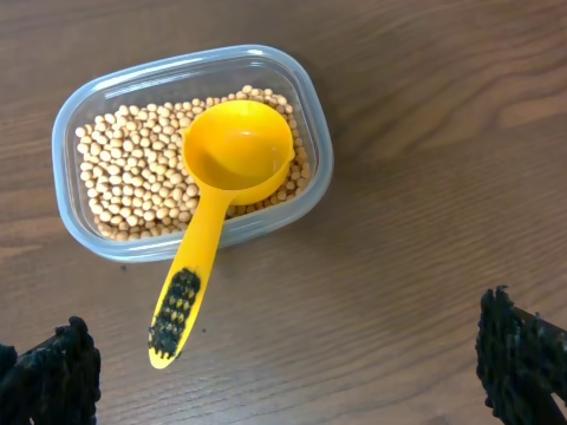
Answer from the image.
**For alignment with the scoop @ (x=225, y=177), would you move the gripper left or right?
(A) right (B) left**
B

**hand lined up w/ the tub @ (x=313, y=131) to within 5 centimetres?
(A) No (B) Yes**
B

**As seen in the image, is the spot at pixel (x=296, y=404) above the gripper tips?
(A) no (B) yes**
A

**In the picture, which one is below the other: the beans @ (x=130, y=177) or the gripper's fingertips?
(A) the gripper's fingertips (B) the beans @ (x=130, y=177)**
A

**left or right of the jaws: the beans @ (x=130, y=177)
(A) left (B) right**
A

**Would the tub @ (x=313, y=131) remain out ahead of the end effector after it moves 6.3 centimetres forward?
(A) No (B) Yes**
B

